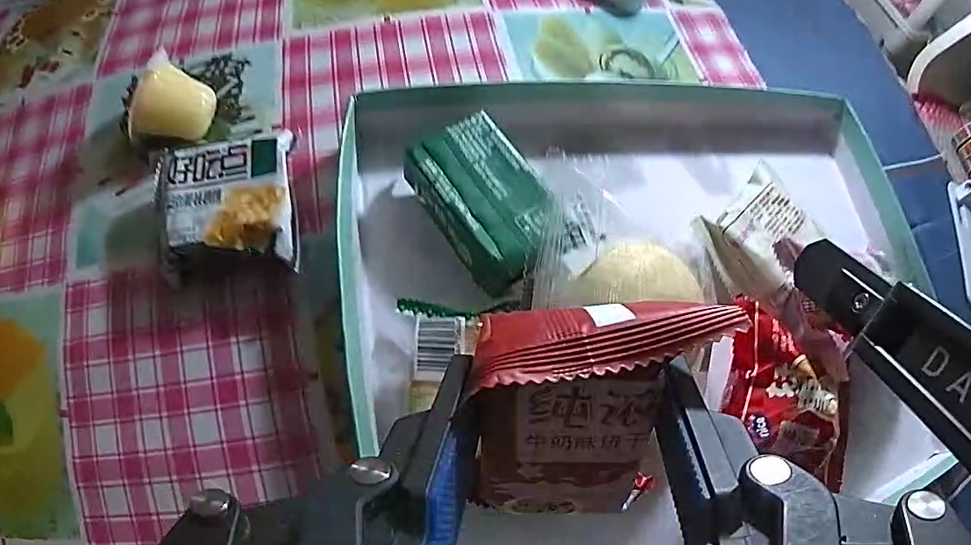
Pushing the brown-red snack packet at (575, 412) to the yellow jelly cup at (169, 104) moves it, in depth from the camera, farther
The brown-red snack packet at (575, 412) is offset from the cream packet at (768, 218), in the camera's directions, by 9.8 cm left, 4.3 cm down and 14.6 cm back.
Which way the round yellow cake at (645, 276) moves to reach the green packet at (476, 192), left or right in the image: left.
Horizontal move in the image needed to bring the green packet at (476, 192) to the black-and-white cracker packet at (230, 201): left.
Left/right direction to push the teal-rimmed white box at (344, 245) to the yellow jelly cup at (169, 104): left.
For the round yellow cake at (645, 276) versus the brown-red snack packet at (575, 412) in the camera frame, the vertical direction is up.
